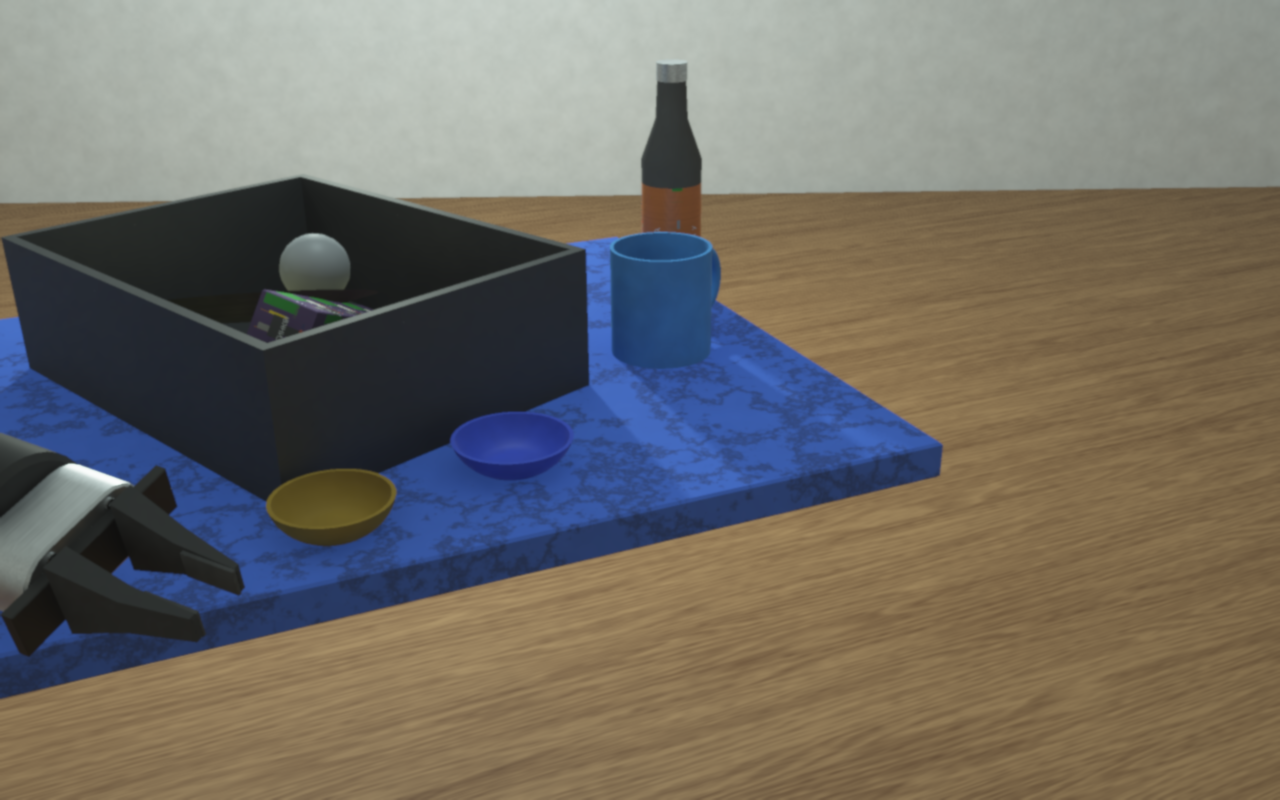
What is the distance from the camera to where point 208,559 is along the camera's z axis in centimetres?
51.7

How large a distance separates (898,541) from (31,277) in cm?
140.4

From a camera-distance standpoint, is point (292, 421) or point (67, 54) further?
point (67, 54)

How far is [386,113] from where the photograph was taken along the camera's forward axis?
399.4cm

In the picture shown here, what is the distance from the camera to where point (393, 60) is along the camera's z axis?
3.929 m

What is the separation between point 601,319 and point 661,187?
14.1cm

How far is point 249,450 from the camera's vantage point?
0.870 meters

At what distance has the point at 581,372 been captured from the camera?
1054mm

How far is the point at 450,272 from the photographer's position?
113.5 cm

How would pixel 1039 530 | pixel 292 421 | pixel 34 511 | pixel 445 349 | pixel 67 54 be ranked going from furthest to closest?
pixel 67 54
pixel 1039 530
pixel 445 349
pixel 292 421
pixel 34 511

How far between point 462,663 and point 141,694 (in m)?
0.428

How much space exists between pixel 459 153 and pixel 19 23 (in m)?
1.389

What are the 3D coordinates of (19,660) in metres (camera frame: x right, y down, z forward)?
(-0.355, 0.149, 0.717)

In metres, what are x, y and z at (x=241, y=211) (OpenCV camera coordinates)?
(-0.386, -0.183, 1.214)

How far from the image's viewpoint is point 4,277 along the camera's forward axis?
11.016ft

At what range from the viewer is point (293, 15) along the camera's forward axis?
386.7cm

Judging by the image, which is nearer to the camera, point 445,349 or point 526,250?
point 445,349
